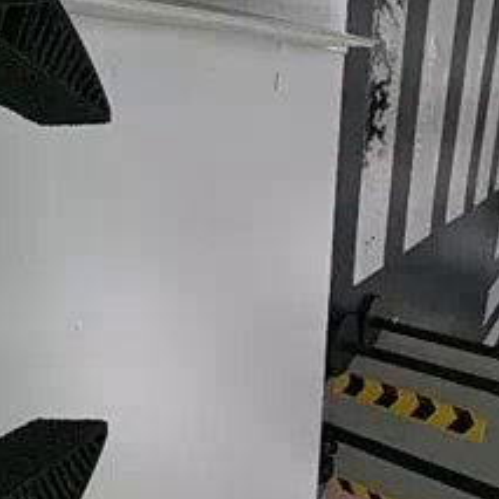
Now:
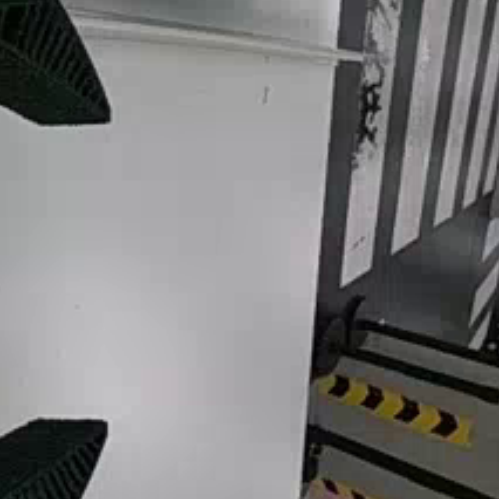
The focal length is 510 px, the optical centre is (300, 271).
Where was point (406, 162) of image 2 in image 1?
[416, 160]
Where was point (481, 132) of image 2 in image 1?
[491, 128]
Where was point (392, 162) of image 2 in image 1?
[402, 160]
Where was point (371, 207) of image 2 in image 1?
[381, 205]
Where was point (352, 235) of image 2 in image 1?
[363, 234]
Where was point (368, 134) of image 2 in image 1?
[377, 132]
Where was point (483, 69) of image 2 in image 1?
[492, 65]
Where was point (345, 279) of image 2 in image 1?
[357, 278]
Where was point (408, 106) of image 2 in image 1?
[417, 104]
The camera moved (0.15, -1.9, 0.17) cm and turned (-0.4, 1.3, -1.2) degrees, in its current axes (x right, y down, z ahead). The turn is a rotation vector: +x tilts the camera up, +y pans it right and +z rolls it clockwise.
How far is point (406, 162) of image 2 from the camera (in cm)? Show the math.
Same point in image 1: (416, 160)
Lens distortion: small
Corrected for the turn = (416, 160) rotated by (0.4, -1.3, 1.2) degrees = (406, 159)
Parallax in y = 159 - 162 = -3 px, too small to triangulate
Depth by eye ~ 316.5 cm
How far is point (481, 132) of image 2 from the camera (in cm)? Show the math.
Same point in image 1: (491, 128)
Lens distortion: small
Corrected for the turn = (491, 128) rotated by (0.4, -1.3, 1.2) degrees = (481, 129)
Parallax in y = 129 - 132 = -3 px, too small to triangulate
Depth by eye ~ 479.3 cm
